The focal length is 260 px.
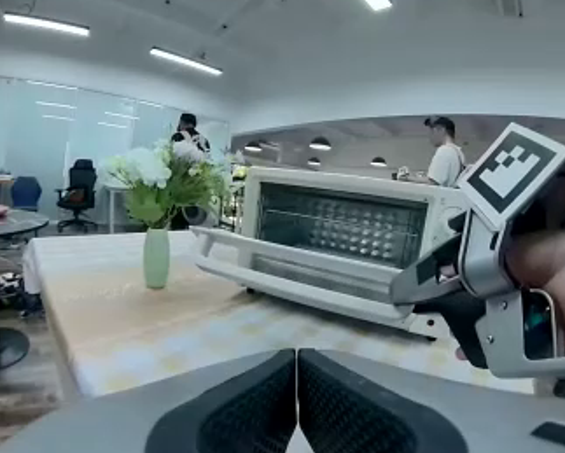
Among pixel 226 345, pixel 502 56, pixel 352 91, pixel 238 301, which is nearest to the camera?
pixel 226 345

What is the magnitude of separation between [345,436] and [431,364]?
15.59 inches

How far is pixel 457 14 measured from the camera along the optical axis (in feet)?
9.744

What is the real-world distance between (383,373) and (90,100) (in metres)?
6.484

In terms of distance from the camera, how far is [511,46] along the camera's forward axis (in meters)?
2.604

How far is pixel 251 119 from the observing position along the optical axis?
6.357 meters

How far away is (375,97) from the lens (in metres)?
4.257

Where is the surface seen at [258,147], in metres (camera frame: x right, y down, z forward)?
(-0.622, -1.967, 6.433)

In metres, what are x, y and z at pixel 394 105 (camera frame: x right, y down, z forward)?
(1.898, -2.081, 4.054)

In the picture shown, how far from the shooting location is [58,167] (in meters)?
4.356

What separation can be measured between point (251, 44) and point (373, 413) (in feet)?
21.459

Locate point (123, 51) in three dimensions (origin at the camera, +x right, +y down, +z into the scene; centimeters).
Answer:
(-346.9, -373.6, 463.0)

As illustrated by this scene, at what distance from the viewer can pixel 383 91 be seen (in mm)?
4121

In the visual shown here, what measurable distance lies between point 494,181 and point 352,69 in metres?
5.292

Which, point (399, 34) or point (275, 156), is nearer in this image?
point (399, 34)

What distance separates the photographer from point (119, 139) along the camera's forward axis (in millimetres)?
5070

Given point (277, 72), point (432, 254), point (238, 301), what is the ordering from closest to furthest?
point (432, 254)
point (238, 301)
point (277, 72)

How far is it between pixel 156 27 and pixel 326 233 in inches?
250.44

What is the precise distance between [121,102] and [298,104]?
382.7cm

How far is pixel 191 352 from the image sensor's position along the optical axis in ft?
1.190

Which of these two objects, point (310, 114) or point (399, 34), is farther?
point (310, 114)

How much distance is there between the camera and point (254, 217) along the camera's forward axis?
555 mm
